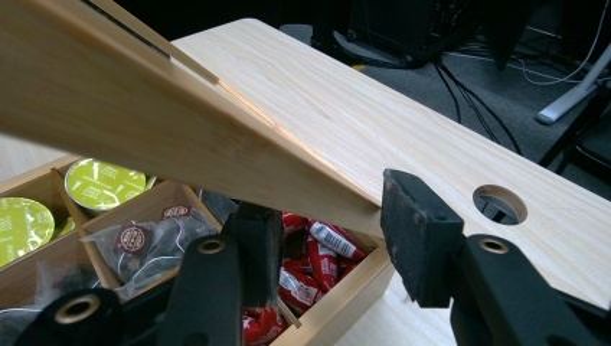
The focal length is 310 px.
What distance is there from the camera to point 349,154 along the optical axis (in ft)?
1.166

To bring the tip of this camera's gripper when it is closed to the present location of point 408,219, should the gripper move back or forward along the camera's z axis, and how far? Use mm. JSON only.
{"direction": "back", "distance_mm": 34}

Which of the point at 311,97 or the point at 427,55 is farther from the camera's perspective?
the point at 427,55

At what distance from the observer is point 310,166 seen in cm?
6.9

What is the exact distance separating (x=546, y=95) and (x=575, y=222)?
1.609 meters

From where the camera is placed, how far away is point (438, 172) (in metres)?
0.338

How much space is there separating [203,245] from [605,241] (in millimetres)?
365

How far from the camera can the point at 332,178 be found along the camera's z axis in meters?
0.078

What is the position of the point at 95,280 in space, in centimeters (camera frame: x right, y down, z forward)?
(-14.4, 7.4, 21.4)

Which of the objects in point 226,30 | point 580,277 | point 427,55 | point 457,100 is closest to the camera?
point 580,277

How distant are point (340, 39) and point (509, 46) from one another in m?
0.828

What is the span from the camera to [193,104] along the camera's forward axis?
43 mm

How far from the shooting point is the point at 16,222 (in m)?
0.218

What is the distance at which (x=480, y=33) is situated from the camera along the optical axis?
188.7 centimetres

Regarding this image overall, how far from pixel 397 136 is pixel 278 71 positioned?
21.1cm

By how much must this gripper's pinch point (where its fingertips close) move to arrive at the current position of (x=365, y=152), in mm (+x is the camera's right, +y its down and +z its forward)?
(60, -30, 245)

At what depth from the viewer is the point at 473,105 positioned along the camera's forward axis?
1.478 meters

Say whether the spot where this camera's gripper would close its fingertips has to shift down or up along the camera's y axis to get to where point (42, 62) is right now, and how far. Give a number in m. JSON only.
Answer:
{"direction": "up", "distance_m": 0.018}

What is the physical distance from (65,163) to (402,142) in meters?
0.329

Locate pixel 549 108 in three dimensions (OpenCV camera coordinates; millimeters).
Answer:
(1109, -289, 1407)

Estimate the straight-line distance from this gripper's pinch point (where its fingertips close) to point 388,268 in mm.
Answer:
108

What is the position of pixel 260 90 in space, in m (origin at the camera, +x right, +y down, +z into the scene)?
(-0.063, -0.116, 0.442)

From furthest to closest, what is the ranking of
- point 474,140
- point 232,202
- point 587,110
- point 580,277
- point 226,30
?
1. point 587,110
2. point 226,30
3. point 474,140
4. point 580,277
5. point 232,202

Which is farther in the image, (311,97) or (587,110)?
(587,110)

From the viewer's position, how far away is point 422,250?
0.072m

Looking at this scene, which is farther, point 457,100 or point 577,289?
point 457,100

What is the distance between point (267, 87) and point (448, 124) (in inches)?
9.77
